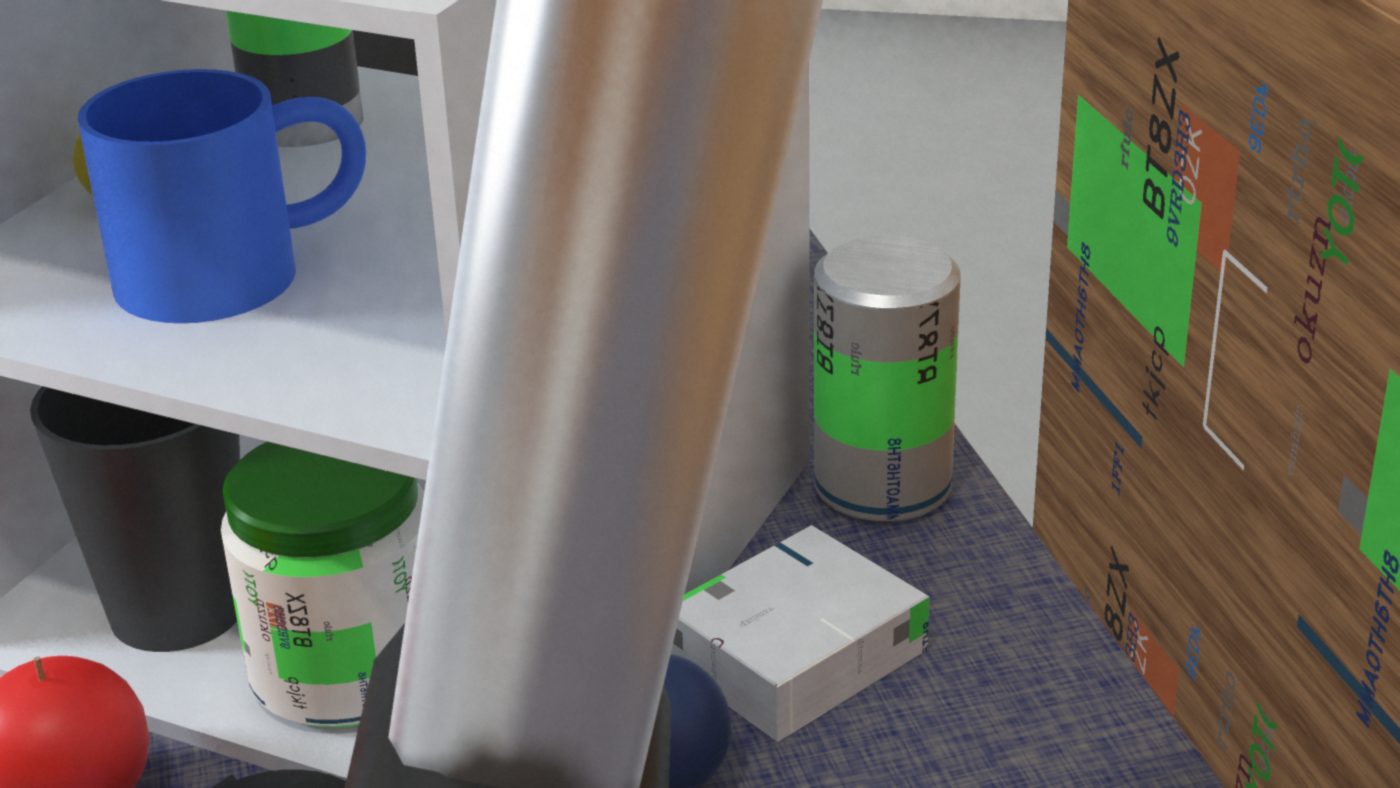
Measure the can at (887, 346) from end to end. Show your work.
True size ~ 13.3 cm
Opposite edges: (887, 236), (887, 522)
Apparent size = 522 - 236 = 286 px
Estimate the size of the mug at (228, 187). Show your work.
True size ~ 10.8 cm
Opposite edges: (97, 214), (365, 160)
Apparent size = sqrt((365 - 97)**2 + (214 - 160)**2) = 273 px
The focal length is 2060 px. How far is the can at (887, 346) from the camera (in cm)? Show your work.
Distance = focal length * true size / apparent size = 2060 * 13.3 / 286 = 95.8 cm
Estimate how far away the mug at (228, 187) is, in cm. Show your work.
Distance = focal length * true size / apparent size = 2060 * 10.8 / 273 = 81.5 cm
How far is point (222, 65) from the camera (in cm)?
99.6
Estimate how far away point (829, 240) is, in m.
2.708
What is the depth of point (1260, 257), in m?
1.091
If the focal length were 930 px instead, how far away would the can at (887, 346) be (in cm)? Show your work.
Distance = focal length * true size / apparent size = 930 * 13.3 / 286 = 43.2 cm
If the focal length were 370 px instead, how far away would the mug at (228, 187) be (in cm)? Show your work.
Distance = focal length * true size / apparent size = 370 * 10.8 / 273 = 14.6 cm
